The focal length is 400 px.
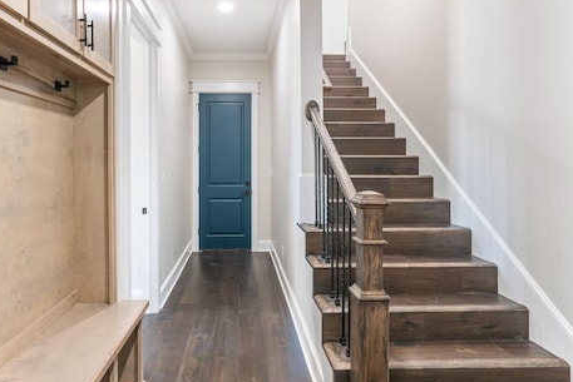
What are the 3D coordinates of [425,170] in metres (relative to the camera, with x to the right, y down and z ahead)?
(1.18, -0.18, 3.55)

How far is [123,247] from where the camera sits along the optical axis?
94.1 inches

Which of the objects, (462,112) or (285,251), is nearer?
(462,112)

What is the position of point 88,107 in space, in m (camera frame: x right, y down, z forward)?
(-0.99, -0.42, 1.86)

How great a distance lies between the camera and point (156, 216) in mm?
3288

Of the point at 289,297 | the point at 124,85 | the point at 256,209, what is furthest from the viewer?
the point at 256,209

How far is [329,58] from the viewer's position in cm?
533

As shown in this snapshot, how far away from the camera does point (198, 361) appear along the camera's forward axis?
265 centimetres

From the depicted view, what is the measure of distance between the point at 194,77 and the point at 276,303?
3.46m

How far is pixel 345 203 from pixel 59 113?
1.47 m

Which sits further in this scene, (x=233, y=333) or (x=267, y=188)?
(x=267, y=188)

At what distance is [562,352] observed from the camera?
7.14 feet

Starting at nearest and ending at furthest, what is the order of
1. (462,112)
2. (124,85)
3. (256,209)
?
(124,85) < (462,112) < (256,209)

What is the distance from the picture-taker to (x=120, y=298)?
2.40 m

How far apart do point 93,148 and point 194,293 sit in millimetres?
2380

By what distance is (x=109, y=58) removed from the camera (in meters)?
1.88

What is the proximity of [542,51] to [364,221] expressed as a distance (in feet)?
4.81

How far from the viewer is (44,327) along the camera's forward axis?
162 cm

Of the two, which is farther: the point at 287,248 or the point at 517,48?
the point at 287,248

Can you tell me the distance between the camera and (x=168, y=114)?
393 cm

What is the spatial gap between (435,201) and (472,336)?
1.10 metres

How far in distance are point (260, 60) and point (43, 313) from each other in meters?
4.76

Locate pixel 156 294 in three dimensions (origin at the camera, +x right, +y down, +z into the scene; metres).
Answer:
(-1.12, 0.89, 3.34)
